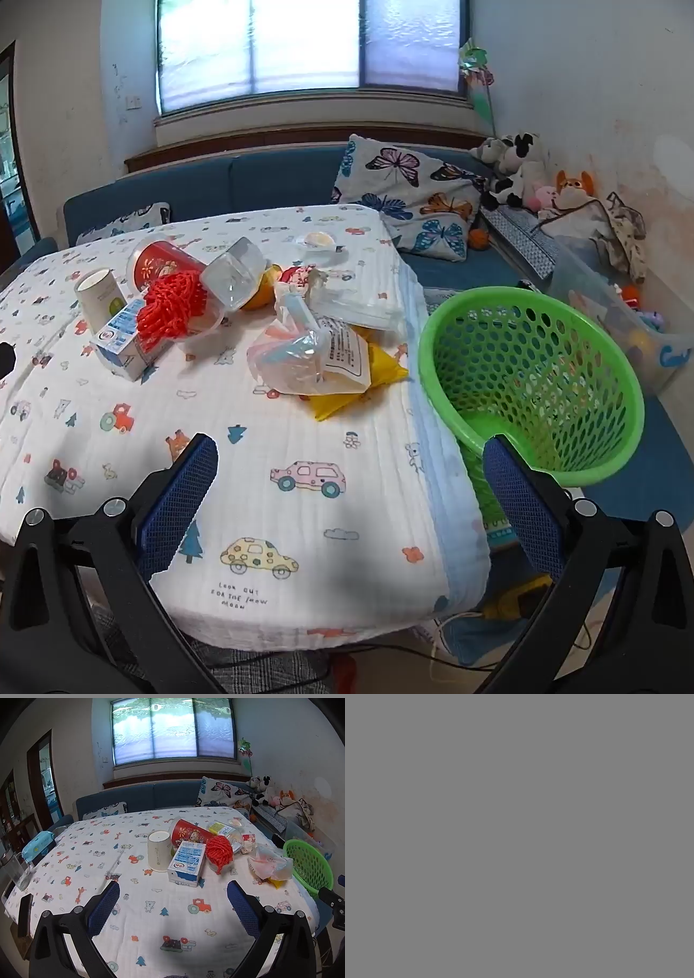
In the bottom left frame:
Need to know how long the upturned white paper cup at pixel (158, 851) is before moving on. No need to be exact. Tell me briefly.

My estimate is 4 inches.

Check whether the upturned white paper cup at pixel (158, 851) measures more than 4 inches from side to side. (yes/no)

no

